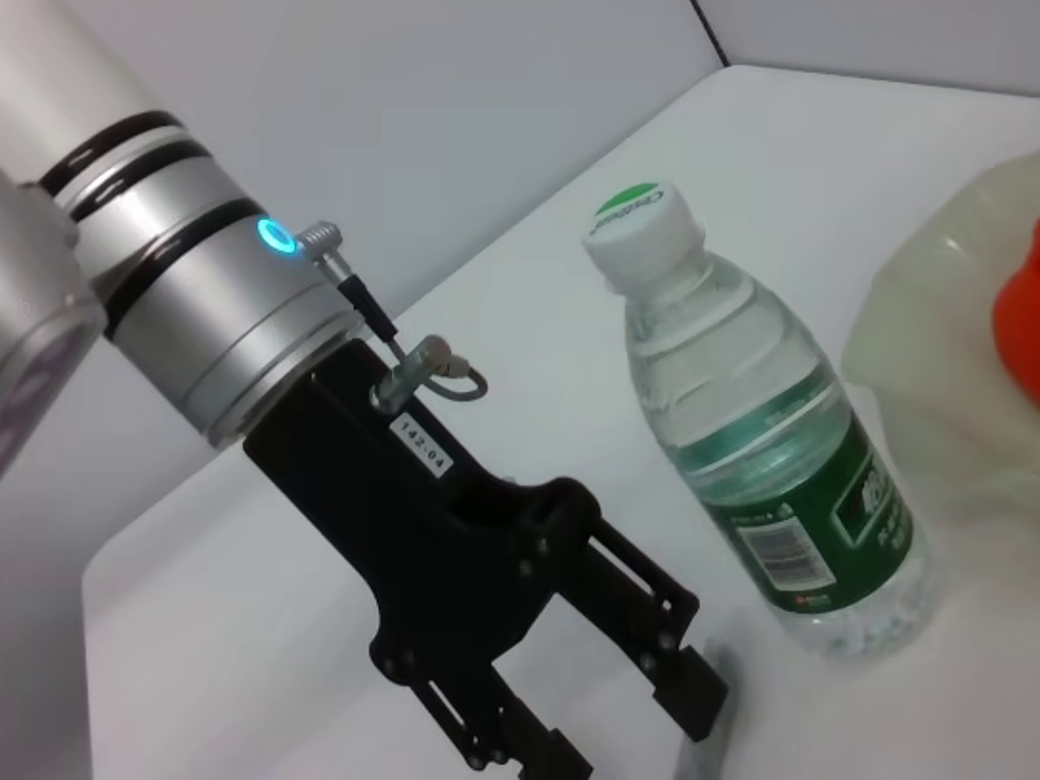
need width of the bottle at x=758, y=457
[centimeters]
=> 5.8 centimeters
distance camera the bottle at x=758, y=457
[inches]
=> 13.9 inches
